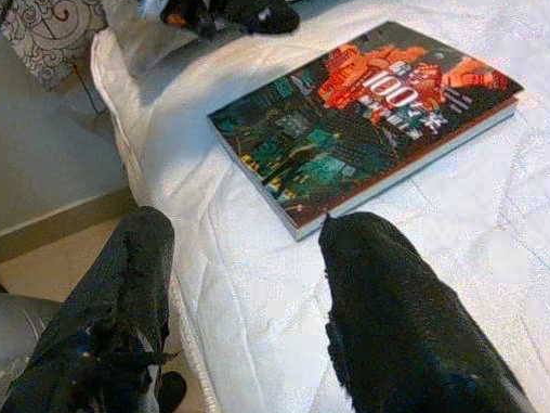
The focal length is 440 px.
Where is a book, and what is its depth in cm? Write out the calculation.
Position in the image: (335, 131)
Endpoints: (251, 179), (466, 55)
Apparent size = √((466 − 251)² + (179 − 55)²) = 248 px
True size ≈ 20.4 cm
Depth = focal length × true size / apparent size = 440 × 20.4 / 248 = 36.2 cm
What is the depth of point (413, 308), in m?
0.066
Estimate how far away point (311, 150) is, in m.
0.338
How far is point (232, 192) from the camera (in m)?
0.354
